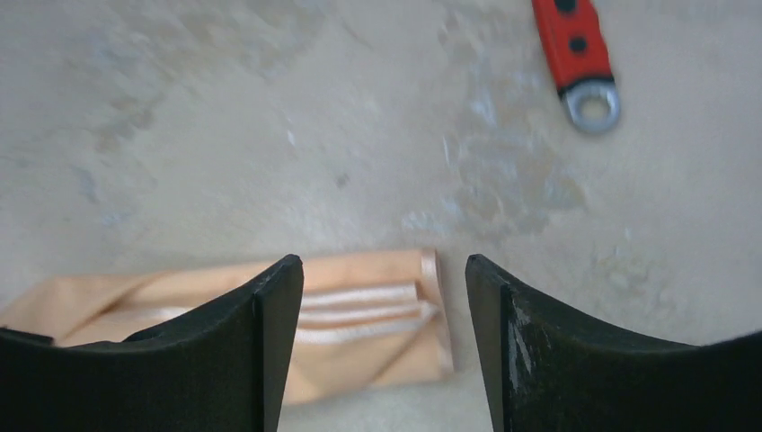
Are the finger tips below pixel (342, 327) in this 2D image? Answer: no
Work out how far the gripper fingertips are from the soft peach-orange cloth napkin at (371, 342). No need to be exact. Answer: 12 centimeters
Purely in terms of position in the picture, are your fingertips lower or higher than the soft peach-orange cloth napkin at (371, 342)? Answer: higher
